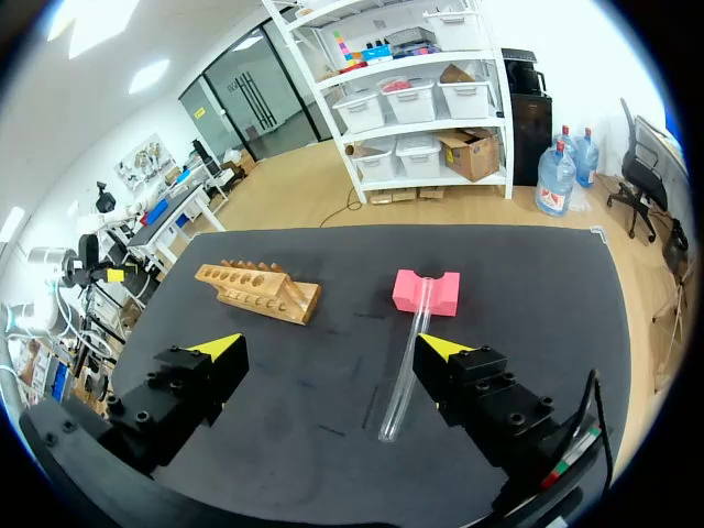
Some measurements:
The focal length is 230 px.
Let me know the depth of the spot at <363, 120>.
roughly 1.30 m
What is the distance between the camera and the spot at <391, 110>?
roughly 1.35 m
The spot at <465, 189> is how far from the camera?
roughly 1.49 m
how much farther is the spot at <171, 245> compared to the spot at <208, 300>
roughly 2.73 m
